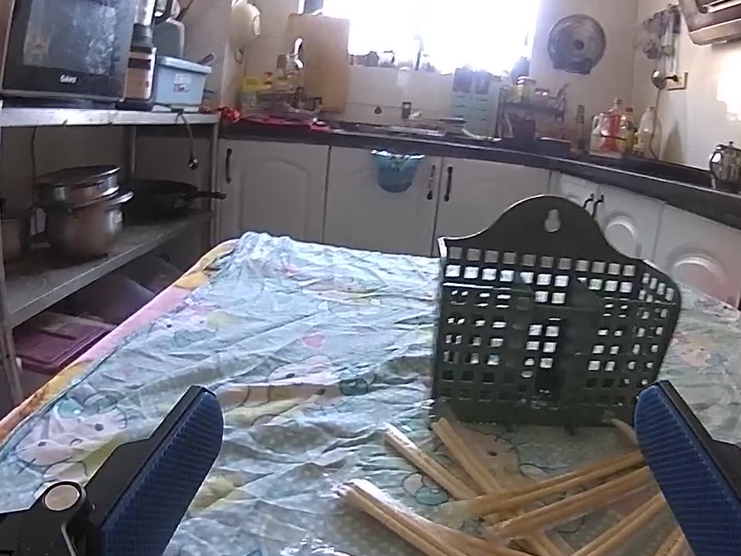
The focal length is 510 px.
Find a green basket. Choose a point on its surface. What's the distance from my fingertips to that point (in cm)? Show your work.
Where the fingertips would meet: at (420, 388), depth ≈ 13.1 cm
Green basket: at (552, 328), depth ≈ 34.4 cm
Forward = object depth - fingertip depth = 34.4 - 13.1 = 21.3 cm
Right of the fingertips ≈ 9.2 cm
Down from the fingertips ≈ 1.5 cm
Total distance = √(forward² + right² + down²) = √(21.3² + 9.2² + 1.5²) = 23.3 cm
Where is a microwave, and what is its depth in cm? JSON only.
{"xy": [42, 32], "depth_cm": 66.6}
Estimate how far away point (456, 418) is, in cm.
35.4
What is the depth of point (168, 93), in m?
1.386
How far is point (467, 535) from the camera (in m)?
0.230
